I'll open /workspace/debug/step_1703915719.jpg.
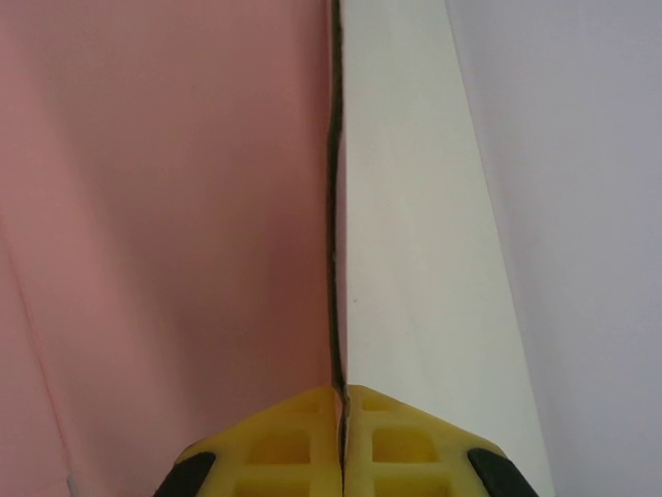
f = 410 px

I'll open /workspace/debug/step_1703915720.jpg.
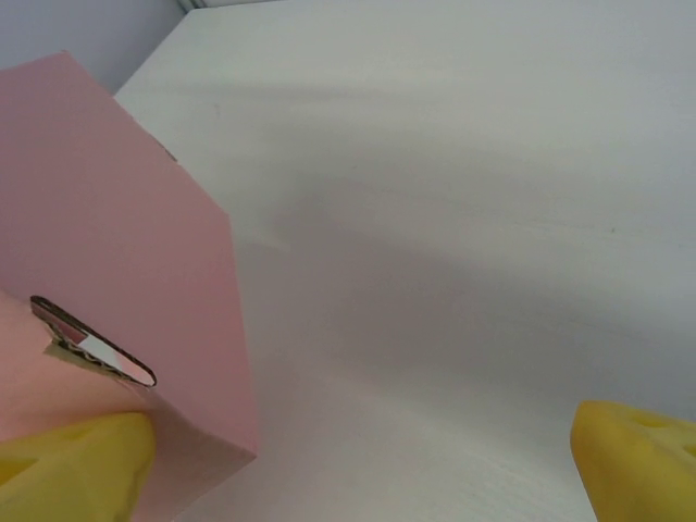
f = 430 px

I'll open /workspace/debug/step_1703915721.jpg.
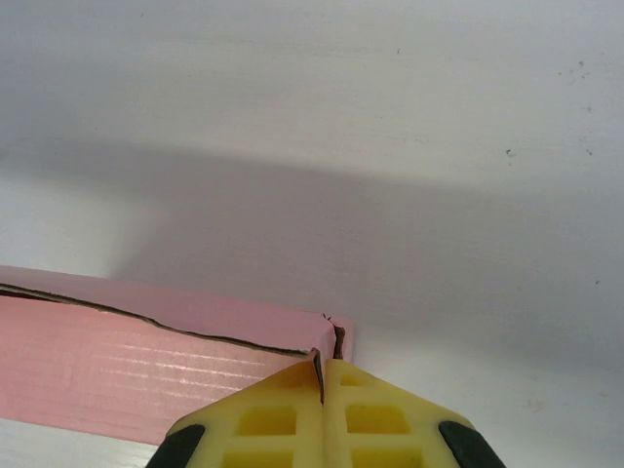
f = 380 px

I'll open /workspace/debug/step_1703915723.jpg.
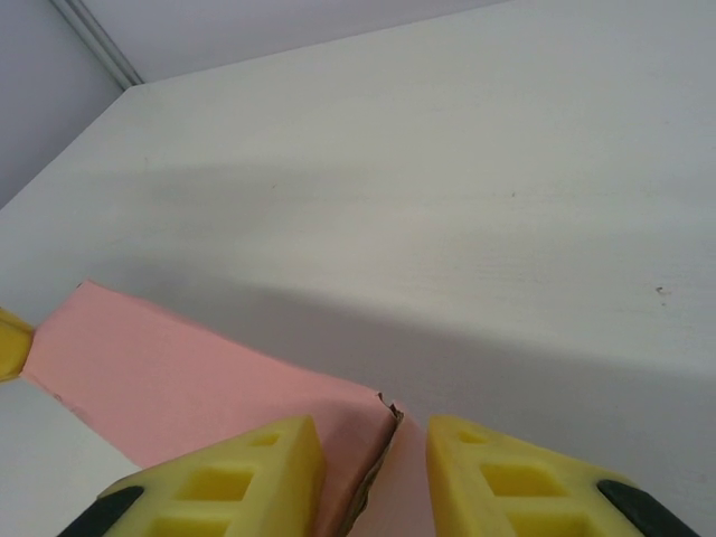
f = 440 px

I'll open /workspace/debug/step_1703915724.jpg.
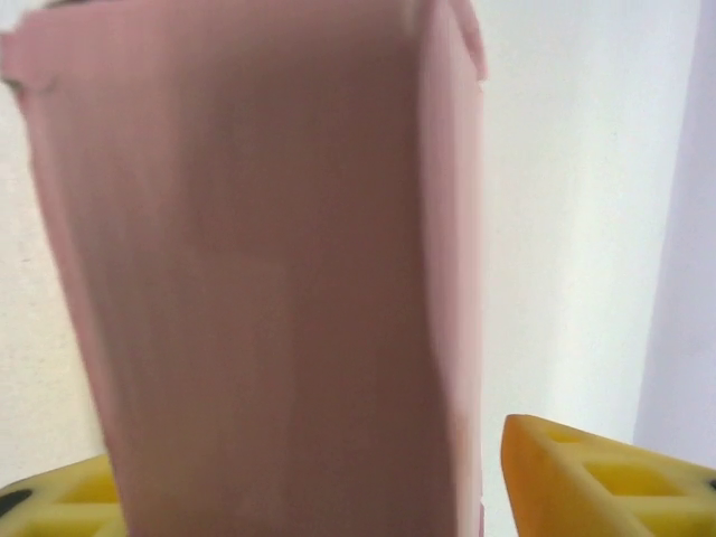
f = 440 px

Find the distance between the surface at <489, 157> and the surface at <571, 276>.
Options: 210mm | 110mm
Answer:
110mm
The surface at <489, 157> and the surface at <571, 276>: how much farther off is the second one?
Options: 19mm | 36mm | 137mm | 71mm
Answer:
71mm
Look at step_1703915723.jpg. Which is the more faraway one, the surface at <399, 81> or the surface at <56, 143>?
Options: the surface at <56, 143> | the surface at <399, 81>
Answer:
the surface at <56, 143>
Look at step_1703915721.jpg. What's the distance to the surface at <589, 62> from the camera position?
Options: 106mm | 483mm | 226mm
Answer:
226mm
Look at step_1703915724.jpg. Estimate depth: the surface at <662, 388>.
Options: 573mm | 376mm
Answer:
376mm
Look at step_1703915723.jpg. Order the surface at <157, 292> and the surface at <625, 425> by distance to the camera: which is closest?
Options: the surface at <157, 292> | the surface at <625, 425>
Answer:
the surface at <625, 425>
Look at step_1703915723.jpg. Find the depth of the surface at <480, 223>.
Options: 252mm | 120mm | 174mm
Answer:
252mm
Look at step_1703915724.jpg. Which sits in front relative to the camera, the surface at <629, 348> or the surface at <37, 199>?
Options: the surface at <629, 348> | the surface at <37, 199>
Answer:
the surface at <37, 199>
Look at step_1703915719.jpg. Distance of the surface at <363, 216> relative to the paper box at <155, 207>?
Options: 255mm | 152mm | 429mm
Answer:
152mm
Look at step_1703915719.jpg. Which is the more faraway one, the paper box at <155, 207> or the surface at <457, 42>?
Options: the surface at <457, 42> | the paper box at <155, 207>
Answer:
the surface at <457, 42>
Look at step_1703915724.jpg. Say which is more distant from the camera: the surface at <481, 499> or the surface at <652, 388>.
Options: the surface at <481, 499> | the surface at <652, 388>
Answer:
the surface at <652, 388>
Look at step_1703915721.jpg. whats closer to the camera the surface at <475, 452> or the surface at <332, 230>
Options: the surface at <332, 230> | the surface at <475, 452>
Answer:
the surface at <475, 452>
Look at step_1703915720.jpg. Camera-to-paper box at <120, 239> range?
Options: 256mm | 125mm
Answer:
125mm
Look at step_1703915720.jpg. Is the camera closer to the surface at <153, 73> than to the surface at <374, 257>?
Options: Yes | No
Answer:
No
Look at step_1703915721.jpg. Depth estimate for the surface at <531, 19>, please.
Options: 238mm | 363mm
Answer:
238mm
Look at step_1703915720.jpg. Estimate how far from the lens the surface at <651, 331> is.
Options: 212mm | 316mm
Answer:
212mm
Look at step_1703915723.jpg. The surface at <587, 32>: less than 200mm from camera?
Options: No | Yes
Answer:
No
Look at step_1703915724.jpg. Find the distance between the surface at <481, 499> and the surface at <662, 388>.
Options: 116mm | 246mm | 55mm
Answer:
246mm
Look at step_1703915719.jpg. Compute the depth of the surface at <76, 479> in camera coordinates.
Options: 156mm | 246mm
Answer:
156mm
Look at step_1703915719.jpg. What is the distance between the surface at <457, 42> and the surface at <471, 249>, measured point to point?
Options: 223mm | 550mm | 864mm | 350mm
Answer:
223mm
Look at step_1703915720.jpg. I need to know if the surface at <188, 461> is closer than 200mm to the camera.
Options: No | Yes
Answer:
Yes
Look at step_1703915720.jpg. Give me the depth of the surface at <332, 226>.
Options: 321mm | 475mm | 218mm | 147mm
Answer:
321mm
